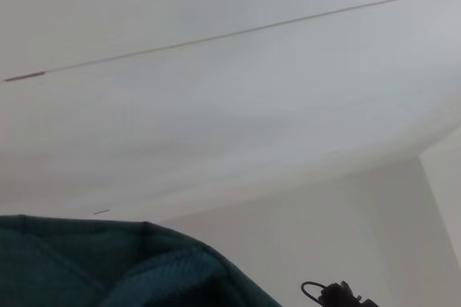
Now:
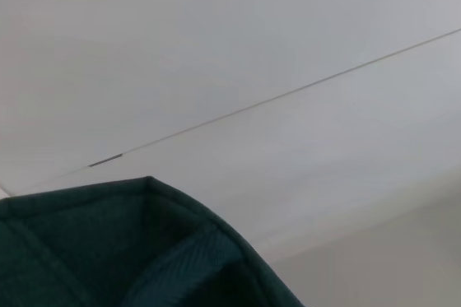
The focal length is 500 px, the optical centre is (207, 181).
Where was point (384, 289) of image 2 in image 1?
[306, 247]
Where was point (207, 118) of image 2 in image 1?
[144, 46]
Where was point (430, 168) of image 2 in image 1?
[367, 136]
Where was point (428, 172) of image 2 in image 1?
[365, 140]
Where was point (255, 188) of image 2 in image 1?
[192, 132]
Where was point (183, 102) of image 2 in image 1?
[119, 23]
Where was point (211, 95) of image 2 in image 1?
[151, 20]
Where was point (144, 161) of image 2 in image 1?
[70, 85]
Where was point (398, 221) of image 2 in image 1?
[328, 184]
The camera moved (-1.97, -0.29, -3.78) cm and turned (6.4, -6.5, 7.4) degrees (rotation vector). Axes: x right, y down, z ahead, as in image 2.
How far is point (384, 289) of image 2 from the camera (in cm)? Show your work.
Match in image 1: (306, 247)
Lens distortion: small
Corrected for the turn = (306, 247) rotated by (-6.4, 6.5, -7.4) degrees = (381, 290)
Parallax in x = 381 - 384 = -3 px, too small to triangulate
Estimated depth ≈ 170.3 cm
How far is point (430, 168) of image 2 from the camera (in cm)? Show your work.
Match in image 1: (367, 136)
Lens distortion: small
Corrected for the turn = (367, 136) rotated by (-6.4, 6.5, -7.4) degrees = (427, 166)
Parallax in x = 427 - 430 = -3 px, too small to triangulate
Estimated depth ≈ 127.6 cm
